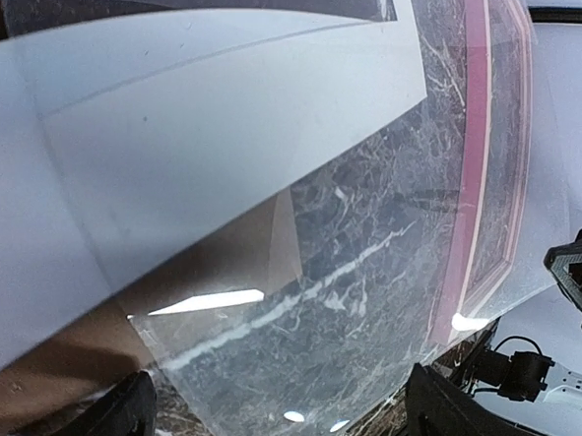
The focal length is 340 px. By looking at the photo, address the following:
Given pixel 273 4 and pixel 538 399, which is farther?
pixel 538 399

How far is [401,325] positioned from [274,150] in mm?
182

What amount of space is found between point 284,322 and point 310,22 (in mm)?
125

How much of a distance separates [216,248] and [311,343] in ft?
0.272

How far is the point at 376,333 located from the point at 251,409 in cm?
10.2

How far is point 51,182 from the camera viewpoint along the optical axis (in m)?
0.068

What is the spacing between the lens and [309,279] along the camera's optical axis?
0.149 m

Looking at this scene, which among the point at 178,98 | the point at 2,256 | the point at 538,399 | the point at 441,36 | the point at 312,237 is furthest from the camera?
the point at 538,399

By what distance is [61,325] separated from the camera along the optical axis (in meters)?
0.075

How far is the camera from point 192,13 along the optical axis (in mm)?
84

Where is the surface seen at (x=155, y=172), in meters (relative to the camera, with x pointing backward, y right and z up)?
(-0.088, -0.038, 0.013)

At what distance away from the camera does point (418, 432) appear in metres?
0.082

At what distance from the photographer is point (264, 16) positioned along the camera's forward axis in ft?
0.333

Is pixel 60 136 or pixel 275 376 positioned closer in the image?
pixel 60 136

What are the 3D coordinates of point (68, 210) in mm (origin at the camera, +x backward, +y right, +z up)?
(-73, -56, 2)

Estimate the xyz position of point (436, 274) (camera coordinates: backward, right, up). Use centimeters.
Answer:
(-26.7, 12.4, -4.8)

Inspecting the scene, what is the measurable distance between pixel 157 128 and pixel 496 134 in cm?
39.2

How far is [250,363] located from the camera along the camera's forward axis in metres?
0.134

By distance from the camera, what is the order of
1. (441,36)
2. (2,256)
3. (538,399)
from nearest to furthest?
1. (2,256)
2. (441,36)
3. (538,399)

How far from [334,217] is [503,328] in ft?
2.584

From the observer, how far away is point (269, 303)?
0.135m

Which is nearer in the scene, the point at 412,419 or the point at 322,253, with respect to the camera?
the point at 412,419

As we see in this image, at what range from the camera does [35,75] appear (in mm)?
60
